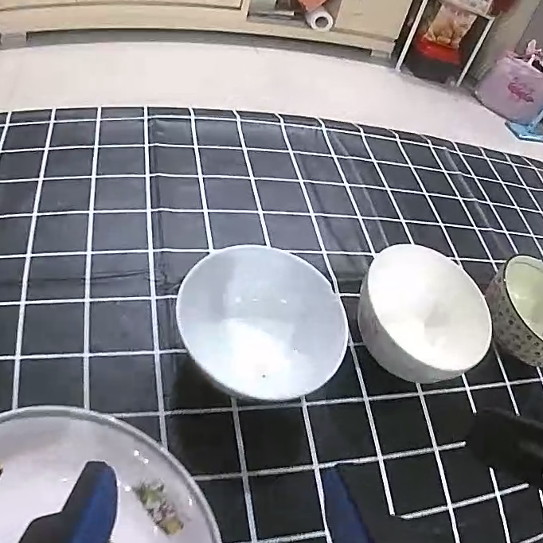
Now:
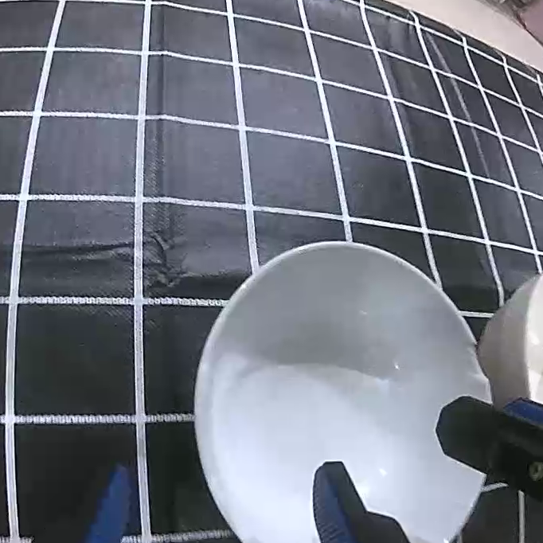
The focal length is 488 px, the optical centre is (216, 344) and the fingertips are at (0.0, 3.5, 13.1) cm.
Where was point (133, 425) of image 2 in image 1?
[153, 354]
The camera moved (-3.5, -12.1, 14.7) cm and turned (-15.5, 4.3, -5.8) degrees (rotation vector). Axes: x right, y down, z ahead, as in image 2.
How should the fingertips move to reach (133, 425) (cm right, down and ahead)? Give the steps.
Same point in image 1: (153, 354)
Lens distortion: small
With the camera's turn undone = (153, 354) rotated by (15.5, -4.3, 5.8) degrees = (119, 210)
Shift in y = 210 - 425 = -215 px
Pixels from centre = 210 - 344 = -134 px
Depth = (focal length * move down - pixels from centre * move ahead) / shift = (488 * (-12.1) - (-134) * 14.7) / (-215) = (-5904.8 - (-1969.8)) / (-215) = -3935 / (-215) = 18.3 cm
Right of the camera = (x - centre x) * depth / focal length = (133 - 216) * 18.3 / 488 = -3.1 cm
Down from the camera = (y - centre y) * depth / focal length = (425 - 344) * 18.3 / 488 = 3.0 cm
From the fingertips = (right, down, depth) - fingertips = (-3.1, 3.0, 18.3) - (0.0, 3.5, 13.1) = (-3.1, -0.5, 5.2) cm
Would closing now pinch that exact spot? no
